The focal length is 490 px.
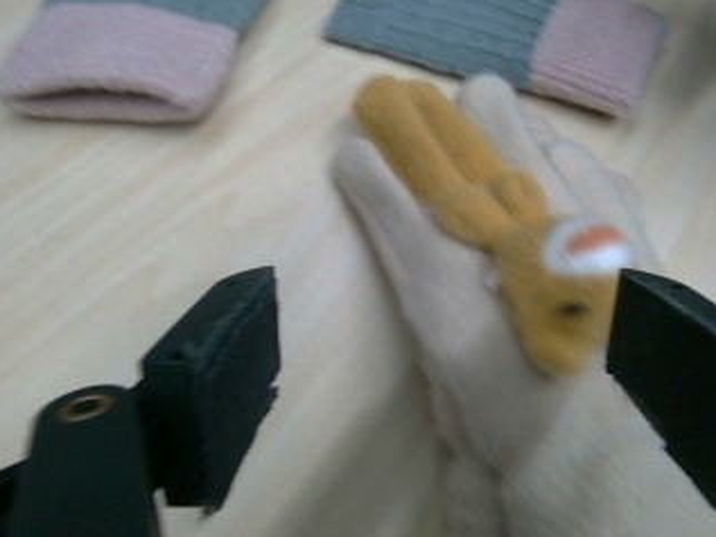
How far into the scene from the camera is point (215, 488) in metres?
0.07

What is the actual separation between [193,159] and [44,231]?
0.06 meters

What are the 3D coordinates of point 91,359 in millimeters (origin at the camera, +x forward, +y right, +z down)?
(162, -83, 29)

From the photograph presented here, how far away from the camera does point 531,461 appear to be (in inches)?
5.05

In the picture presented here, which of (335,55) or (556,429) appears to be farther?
(335,55)

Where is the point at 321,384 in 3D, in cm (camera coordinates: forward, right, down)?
(16.1, -1.1, 3.8)

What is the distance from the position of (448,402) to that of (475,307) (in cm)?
3.0

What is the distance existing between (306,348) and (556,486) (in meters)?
0.09

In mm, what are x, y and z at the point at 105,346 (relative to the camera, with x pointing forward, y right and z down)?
(164, -80, 25)

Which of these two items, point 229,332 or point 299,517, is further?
point 299,517

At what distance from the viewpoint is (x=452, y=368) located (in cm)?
14.4

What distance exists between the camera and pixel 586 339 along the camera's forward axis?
12.5 centimetres

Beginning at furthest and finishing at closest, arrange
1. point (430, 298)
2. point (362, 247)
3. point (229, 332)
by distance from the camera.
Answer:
1. point (362, 247)
2. point (430, 298)
3. point (229, 332)

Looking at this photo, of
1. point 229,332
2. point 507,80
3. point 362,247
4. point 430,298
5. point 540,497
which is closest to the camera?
point 229,332

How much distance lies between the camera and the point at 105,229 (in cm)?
18.3

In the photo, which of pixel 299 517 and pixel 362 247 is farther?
pixel 362 247

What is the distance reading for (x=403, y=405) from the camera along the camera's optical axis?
0.16 m

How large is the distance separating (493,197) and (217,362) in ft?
0.38

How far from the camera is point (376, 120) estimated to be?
0.18m

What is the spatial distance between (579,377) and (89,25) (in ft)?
0.71

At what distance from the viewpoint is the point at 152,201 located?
0.620 ft

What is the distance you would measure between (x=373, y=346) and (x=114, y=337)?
0.275 feet

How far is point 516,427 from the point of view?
0.13 m
